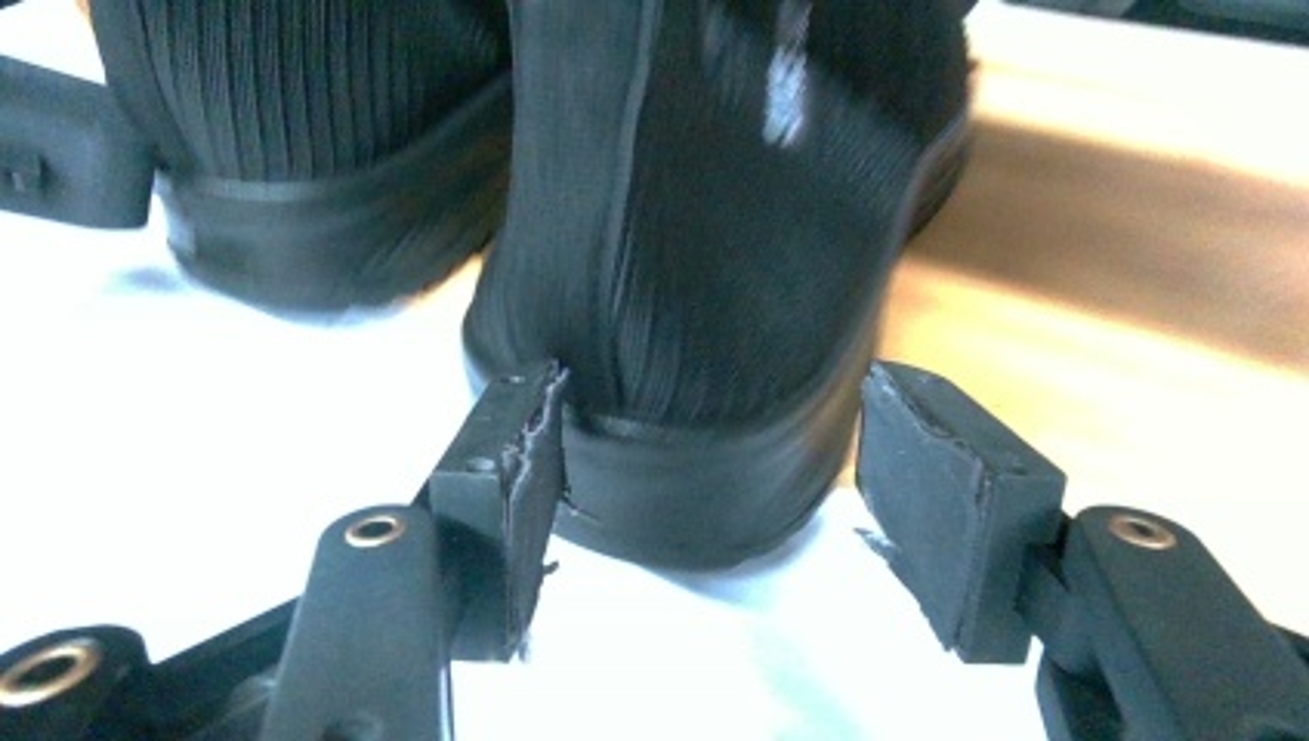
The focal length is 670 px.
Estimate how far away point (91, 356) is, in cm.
19.6
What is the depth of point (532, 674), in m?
0.137
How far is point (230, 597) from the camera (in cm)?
15.0
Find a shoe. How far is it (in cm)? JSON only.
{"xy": [739, 128], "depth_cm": 11.2}
